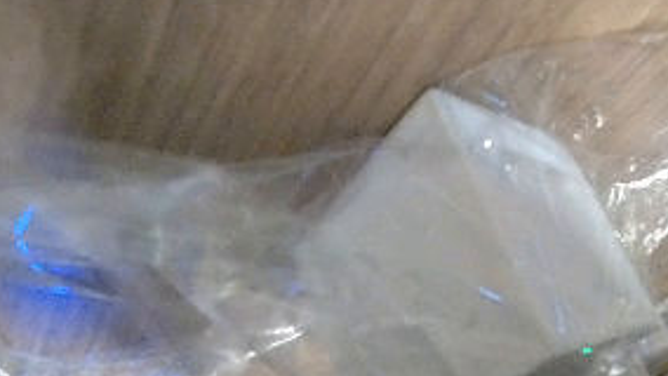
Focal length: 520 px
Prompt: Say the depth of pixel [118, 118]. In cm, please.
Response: 9 centimetres

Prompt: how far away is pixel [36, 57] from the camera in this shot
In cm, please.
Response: 8 centimetres

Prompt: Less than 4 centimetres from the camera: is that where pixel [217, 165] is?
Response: no

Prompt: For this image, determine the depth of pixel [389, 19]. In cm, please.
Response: 9 centimetres

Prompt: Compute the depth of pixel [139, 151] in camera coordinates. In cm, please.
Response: 9 centimetres

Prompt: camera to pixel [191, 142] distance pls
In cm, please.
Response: 9 centimetres

